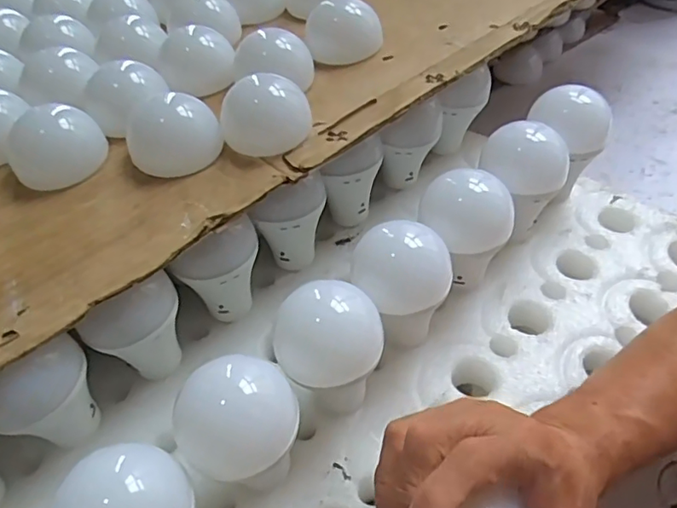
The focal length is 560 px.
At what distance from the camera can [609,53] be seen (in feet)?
2.775

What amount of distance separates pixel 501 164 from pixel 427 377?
0.172 m

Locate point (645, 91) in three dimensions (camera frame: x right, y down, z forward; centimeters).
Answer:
(41.5, -22.0, 76.3)

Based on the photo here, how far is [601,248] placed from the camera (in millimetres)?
473

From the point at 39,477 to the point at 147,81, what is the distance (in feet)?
0.958

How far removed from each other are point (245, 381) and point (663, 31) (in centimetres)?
90.6

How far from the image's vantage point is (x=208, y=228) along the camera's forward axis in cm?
36.0

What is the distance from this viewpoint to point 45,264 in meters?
0.348

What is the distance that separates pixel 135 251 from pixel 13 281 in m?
0.073

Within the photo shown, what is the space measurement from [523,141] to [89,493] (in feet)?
1.208

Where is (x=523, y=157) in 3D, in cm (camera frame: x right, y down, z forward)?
(14.2, -7.4, 43.1)

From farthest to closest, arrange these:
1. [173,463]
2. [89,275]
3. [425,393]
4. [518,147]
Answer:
1. [518,147]
2. [425,393]
3. [89,275]
4. [173,463]

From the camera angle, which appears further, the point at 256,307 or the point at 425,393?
the point at 256,307

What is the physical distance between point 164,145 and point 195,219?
0.065 metres

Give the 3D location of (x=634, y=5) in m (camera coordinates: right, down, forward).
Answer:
(0.494, -0.415, 0.940)

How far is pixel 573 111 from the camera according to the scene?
459mm

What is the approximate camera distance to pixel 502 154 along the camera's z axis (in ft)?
1.429

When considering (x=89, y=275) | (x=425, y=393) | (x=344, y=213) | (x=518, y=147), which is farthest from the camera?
(x=344, y=213)

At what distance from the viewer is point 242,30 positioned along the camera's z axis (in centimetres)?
53.8

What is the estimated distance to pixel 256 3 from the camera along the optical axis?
541 mm

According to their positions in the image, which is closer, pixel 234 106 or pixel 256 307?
pixel 234 106

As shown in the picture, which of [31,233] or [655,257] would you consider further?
[655,257]

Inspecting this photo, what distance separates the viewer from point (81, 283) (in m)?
0.337
